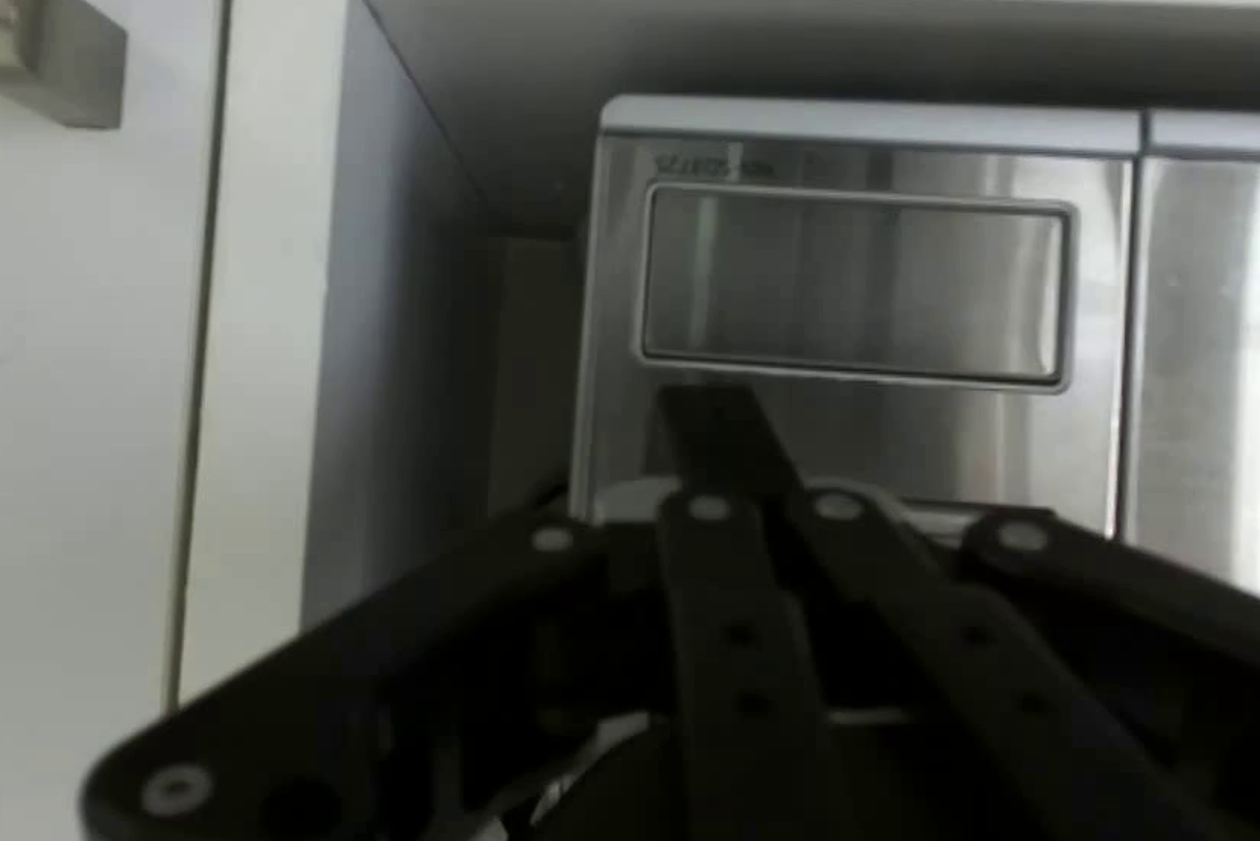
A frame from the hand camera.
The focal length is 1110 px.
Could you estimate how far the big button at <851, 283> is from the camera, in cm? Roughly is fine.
18 cm
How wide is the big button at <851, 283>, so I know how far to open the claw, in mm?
30 mm
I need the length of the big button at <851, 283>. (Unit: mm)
70 mm
